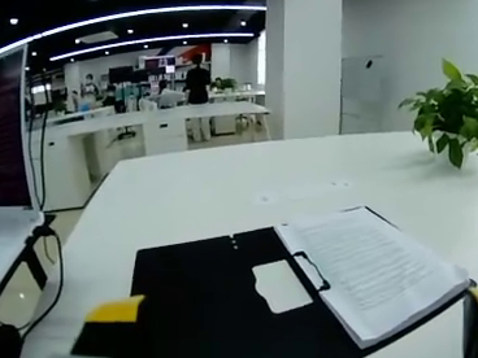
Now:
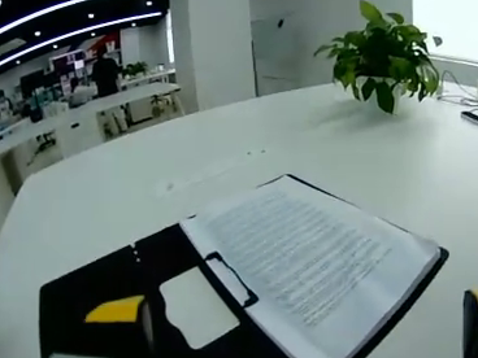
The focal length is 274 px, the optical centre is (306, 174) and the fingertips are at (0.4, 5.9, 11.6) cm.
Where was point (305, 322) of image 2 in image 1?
[361, 307]
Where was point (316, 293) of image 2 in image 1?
[373, 290]
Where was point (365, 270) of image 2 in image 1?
[411, 282]
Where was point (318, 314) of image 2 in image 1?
[371, 304]
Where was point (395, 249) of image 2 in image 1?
[436, 272]
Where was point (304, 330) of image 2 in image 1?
[359, 312]
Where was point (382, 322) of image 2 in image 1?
[415, 318]
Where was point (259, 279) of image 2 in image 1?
[332, 274]
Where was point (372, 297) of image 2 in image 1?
[411, 300]
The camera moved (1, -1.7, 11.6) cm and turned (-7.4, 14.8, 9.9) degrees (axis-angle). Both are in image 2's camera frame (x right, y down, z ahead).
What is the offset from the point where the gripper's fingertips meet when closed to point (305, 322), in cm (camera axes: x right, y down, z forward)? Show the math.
Same point in image 1: (361, 307)
Lens distortion: noticeable, but triangulation still works here
Corrected for the turn = (361, 307) rotated by (7.4, -14.8, -9.9) degrees = (306, 258)
Shift in y = 258 − 322 = -64 px
Pixels from centre = 258 − 174 = 84 px
Depth = (focal length × move down − pixels from centre × move ahead) / shift = (274 × (-1.7) − 84 × 11.6) / (-64) = (-465.8 − 974.4) / (-64) = -1440.2 / (-64) = 22.5 cm
Right of the camera ≈ -0.1 cm
Down from the camera ≈ 13.6 cm
From the fingertips = (right, down, depth) − fingertips = (-0.1, 13.6, 22.5) − (0.4, 5.9, 11.6) = (-0.5, 7.7, 10.9) cm
If I closed now, would that point be between the fingertips? no
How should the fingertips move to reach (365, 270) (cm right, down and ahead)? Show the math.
Same point in image 1: (411, 282)
Lens distortion: too large to triangulate
Depth by eye ≈ 27.7 cm
Right of the camera ≈ 6.3 cm
Down from the camera ≈ 10.4 cm
From the fingertips = (right, down, depth) − fingertips = (6.3, 10.4, 27.7) − (0.4, 5.9, 11.6) = (5.9, 4.5, 16.1) cm
If I closed now, would that point be between the fingertips? no
